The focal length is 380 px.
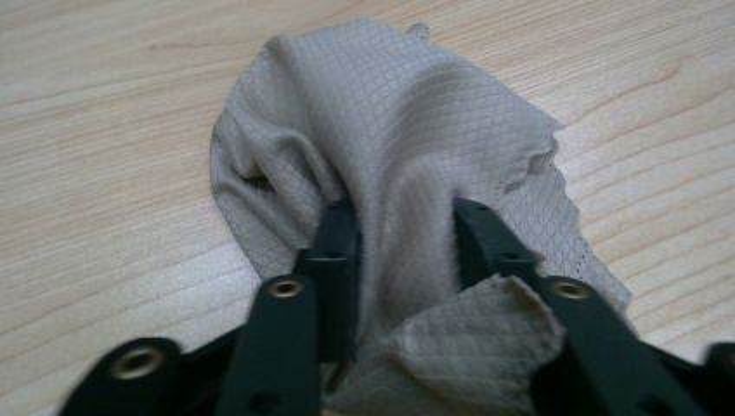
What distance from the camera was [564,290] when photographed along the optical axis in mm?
68

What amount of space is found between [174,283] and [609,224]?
0.446 ft

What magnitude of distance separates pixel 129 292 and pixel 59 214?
40mm

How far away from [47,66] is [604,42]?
0.228 metres

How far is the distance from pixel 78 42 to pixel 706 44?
26.0 centimetres

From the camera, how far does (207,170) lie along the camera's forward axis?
0.130m

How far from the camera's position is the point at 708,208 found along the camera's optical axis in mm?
120

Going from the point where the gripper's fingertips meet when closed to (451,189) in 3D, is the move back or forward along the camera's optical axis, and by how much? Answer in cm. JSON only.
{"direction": "back", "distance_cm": 1.8}

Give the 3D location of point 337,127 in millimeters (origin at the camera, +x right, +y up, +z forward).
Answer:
(-7, 20, 92)

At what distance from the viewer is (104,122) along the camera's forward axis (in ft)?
0.460

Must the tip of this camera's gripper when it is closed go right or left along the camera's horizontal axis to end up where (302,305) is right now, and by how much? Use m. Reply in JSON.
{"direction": "left", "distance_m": 0.021}

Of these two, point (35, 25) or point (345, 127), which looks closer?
point (345, 127)

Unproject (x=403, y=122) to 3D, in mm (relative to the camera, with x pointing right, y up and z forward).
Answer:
(9, 22, 95)

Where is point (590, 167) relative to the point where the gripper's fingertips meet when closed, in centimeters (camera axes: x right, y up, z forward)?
(6.6, 2.2, 1.4)

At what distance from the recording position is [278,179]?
100 millimetres

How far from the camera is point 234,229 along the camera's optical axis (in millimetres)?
109

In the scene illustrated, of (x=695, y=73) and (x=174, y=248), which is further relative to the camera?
(x=695, y=73)

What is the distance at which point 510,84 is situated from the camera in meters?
0.144

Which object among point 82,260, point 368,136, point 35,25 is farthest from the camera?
point 35,25

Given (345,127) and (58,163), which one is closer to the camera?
(345,127)

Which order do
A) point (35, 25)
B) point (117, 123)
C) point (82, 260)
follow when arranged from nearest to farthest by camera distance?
point (82, 260) < point (117, 123) < point (35, 25)

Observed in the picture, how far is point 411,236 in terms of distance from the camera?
0.090m

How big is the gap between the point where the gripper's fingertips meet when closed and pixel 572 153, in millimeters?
69

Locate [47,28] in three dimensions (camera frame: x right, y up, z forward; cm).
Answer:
(-13.9, 7.8, 16.3)

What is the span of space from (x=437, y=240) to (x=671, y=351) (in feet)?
0.246

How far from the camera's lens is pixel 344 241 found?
79 mm
